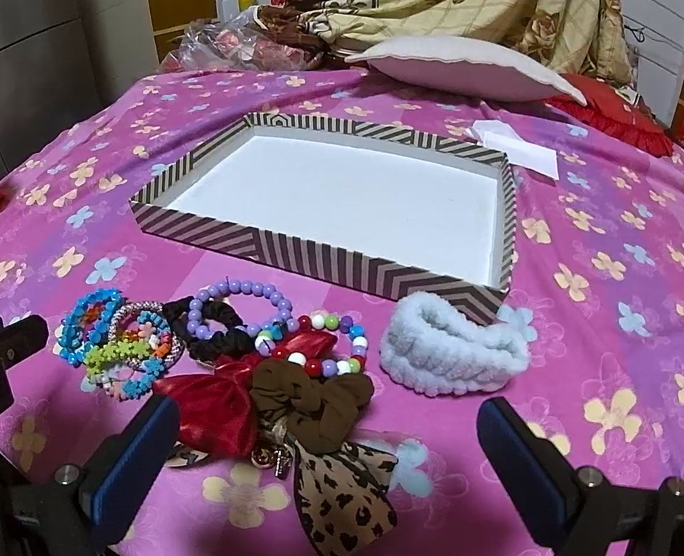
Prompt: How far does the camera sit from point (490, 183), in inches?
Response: 14.8 in

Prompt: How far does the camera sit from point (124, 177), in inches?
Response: 16.0 in

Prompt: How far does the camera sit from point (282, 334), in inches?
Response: 8.5 in

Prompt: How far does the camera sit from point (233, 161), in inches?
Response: 16.1 in

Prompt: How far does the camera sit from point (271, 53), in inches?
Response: 33.5 in

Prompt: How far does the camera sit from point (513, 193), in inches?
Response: 11.7 in

